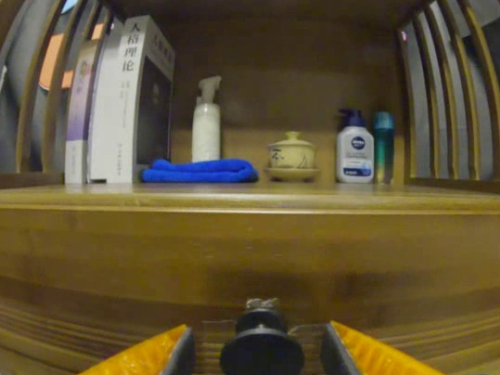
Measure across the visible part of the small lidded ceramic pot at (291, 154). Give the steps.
Real span ≈ 6.9 cm
Edges: (268, 155), (316, 157)
Apparent span = √((316 − 268)² + (157 − 155)²) = 48 px
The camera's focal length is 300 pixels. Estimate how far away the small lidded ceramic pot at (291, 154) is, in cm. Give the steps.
Depth = focal length × real span ÷ apparent span = 300 × 6.9 ÷ 48 = 43.1 cm
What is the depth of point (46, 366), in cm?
15.4
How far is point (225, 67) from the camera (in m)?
0.466
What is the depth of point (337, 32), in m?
0.452
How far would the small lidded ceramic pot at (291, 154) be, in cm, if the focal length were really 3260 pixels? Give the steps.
Depth = focal length × real span ÷ apparent span = 3260 × 6.9 ÷ 48 = 468.6 cm
